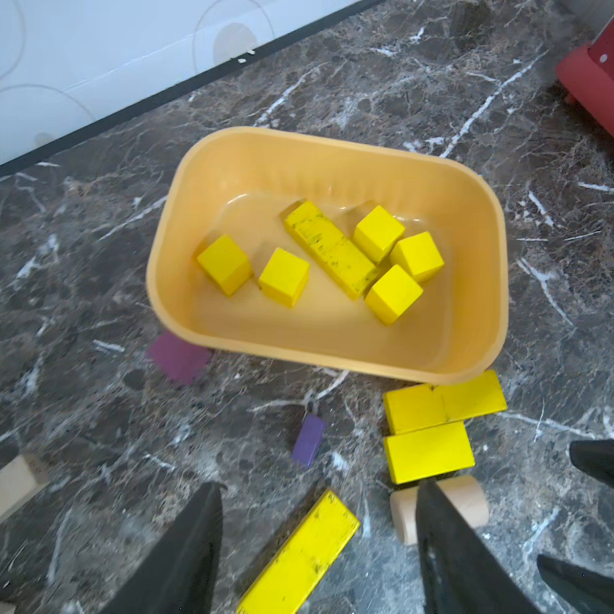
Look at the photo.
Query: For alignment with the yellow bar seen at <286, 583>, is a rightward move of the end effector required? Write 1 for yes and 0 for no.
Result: 0
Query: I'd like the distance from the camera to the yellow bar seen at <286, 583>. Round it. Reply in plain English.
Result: The yellow bar seen at <286, 583> sits 9 inches from the camera.
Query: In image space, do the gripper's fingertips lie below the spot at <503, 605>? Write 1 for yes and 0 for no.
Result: 0.
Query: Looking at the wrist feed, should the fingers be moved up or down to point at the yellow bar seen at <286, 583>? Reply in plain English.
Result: For pointing at the yellow bar seen at <286, 583>, the required shift in the wrist image is down.
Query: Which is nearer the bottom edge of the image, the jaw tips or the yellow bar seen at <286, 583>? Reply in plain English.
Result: The yellow bar seen at <286, 583> is nearer the bottom of the image than the jaw tips.
